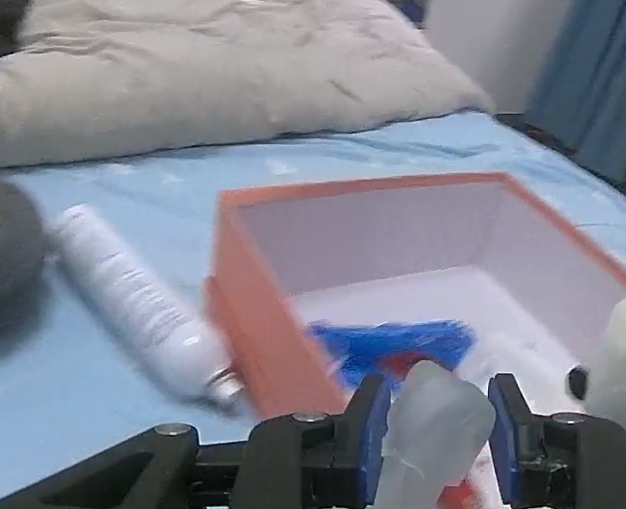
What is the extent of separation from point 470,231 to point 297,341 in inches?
12.46

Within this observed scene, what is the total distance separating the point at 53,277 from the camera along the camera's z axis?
528 mm

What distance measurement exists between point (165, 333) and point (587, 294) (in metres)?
0.37

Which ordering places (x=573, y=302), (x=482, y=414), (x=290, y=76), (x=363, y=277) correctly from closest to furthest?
1. (x=482, y=414)
2. (x=573, y=302)
3. (x=363, y=277)
4. (x=290, y=76)

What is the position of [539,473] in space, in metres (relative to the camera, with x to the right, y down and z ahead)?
(0.036, 0.036, 0.093)

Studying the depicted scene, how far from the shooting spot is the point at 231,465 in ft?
0.32

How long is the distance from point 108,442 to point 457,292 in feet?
1.22

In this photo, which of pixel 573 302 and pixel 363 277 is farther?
pixel 363 277

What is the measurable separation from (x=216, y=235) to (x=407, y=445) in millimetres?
385

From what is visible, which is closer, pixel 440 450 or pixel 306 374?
pixel 440 450

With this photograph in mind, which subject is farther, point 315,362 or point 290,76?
point 290,76

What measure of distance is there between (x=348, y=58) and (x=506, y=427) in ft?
3.21

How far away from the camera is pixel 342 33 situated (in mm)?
1105

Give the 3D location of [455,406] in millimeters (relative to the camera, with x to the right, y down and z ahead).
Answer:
(31, 34, 135)

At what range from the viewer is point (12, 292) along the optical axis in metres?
0.43

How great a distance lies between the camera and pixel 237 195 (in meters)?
0.49

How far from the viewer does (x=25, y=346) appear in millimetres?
463

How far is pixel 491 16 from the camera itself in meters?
2.07

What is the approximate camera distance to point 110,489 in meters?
0.09

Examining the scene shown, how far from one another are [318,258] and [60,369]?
24.8 centimetres

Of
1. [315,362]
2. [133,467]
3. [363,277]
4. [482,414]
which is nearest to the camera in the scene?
[133,467]

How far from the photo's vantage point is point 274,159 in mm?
769

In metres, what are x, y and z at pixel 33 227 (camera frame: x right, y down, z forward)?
(-0.226, -0.020, 0.467)
